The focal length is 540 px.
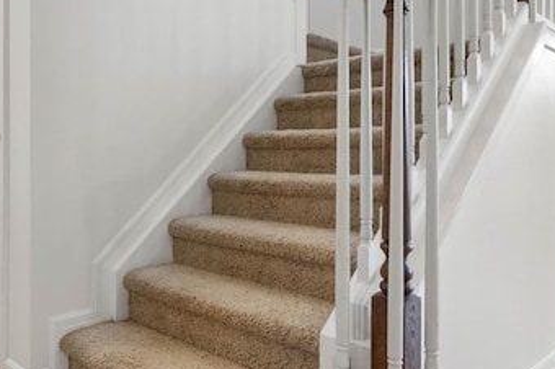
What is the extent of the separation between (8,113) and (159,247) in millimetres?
793

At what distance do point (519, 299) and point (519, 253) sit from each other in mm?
148

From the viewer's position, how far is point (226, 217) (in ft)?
7.64

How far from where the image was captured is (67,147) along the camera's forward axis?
1.86 metres

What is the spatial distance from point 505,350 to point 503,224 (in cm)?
39

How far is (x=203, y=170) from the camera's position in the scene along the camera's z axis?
2.39 m

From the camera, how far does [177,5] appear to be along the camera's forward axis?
2.26 m

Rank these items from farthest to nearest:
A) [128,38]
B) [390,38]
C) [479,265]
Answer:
[128,38]
[479,265]
[390,38]

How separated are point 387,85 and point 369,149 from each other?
0.15 meters

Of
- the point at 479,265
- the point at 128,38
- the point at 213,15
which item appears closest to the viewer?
the point at 479,265

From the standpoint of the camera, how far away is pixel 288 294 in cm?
183

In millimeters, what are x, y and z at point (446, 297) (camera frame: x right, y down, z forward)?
(417, 285, 1502)

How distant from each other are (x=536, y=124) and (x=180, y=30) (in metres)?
1.39

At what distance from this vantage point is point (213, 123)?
2513mm

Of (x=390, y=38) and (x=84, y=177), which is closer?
(x=390, y=38)

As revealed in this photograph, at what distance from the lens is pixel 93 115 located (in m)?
1.95

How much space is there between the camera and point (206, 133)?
2482mm

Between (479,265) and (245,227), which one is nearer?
(479,265)

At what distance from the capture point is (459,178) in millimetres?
1616

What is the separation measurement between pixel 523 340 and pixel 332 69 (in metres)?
1.49

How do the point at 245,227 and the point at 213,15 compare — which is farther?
the point at 213,15

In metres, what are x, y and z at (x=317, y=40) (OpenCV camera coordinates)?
(0.23, -0.88, 3.35)

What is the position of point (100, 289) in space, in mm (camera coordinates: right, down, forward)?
(-676, 402, 2011)
